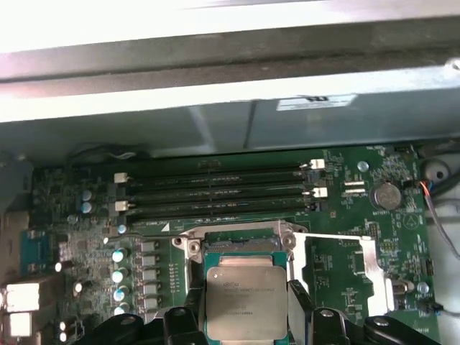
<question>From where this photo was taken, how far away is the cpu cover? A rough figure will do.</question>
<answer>163 mm.</answer>
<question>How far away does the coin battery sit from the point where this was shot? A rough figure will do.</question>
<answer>212 mm.</answer>
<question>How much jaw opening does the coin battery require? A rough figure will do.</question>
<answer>23 mm.</answer>
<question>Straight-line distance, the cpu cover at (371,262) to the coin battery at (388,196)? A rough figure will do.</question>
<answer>71 mm.</answer>
